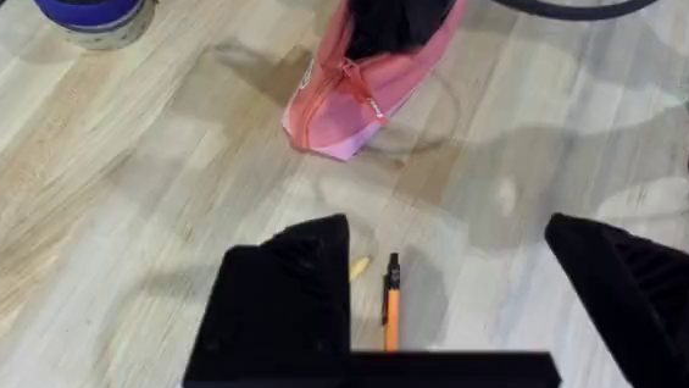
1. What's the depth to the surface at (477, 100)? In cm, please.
Approximately 47.4 centimeters.
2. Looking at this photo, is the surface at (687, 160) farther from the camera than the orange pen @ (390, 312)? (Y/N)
Y.
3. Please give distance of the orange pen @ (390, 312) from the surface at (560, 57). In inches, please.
Approximately 13.8 inches.
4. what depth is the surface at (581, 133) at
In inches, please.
Approximately 19.1 inches.
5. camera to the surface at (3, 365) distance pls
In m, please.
Approximately 0.344 meters.
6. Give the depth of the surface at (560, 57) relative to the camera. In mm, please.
Approximately 507 millimeters.
